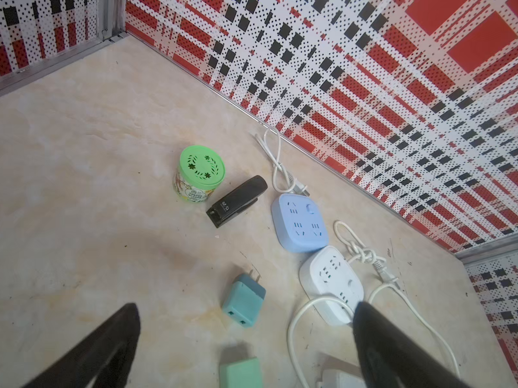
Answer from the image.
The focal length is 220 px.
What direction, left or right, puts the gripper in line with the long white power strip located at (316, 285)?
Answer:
right
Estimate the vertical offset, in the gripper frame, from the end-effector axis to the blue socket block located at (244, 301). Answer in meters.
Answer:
down by 0.146
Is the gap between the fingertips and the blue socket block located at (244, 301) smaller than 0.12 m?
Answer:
No.
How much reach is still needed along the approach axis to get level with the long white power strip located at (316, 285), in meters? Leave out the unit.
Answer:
0.176
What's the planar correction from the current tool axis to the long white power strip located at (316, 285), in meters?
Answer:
right by 0.109 and down by 0.181
